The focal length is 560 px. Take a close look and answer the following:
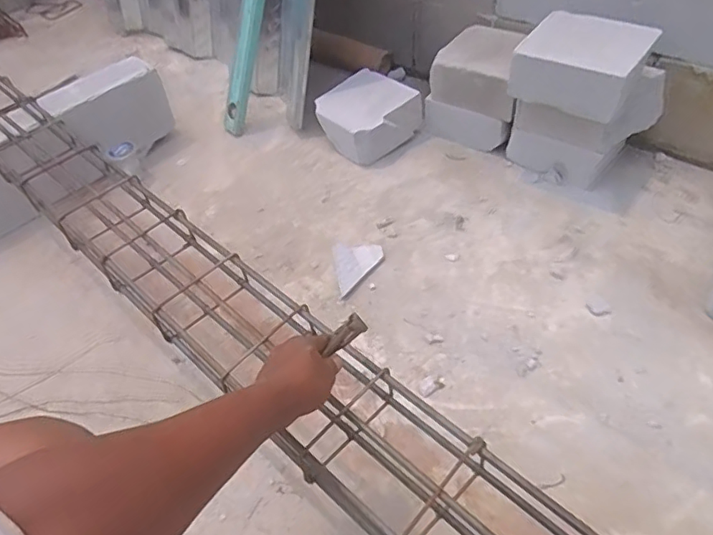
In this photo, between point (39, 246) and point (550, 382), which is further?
point (39, 246)

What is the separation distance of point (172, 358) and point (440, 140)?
2.872 feet

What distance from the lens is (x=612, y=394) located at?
3.118ft

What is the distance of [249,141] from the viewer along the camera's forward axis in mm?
1595

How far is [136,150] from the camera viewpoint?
1490 mm

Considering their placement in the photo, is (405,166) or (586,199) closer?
(586,199)

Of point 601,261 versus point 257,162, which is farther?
point 257,162

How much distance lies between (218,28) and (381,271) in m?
1.26

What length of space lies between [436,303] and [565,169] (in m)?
0.51

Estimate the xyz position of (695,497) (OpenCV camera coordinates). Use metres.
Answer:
(0.498, 0.338, 0.824)

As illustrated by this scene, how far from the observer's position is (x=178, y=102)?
6.231 feet

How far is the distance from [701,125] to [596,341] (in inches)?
24.15

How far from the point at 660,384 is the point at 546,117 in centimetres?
64.8

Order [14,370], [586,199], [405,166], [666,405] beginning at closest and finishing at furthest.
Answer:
[666,405], [14,370], [586,199], [405,166]

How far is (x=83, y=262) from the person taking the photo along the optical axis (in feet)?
4.28

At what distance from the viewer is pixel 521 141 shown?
1.37 meters

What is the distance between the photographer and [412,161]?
1.48 m

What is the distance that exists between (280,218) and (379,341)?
1.446 ft

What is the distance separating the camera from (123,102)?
140.8 centimetres

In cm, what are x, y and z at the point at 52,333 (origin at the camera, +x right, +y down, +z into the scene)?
(-61.8, 13.3, 113.8)

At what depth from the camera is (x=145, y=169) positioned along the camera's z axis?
150.9 cm

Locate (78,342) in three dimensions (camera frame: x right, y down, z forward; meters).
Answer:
(-0.559, 0.151, 1.127)

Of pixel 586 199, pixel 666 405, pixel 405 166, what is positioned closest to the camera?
pixel 666 405
